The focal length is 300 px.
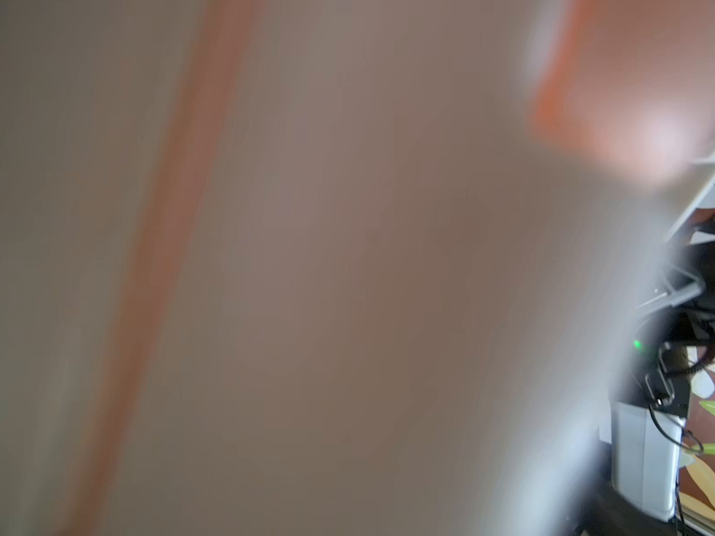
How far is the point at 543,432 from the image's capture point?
18.2cm

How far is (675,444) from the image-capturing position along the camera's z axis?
281mm

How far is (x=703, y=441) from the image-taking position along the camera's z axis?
535 mm

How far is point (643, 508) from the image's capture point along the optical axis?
12.49 inches

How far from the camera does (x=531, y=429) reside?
0.588ft

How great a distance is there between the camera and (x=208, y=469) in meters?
0.151

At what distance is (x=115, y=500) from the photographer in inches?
6.15
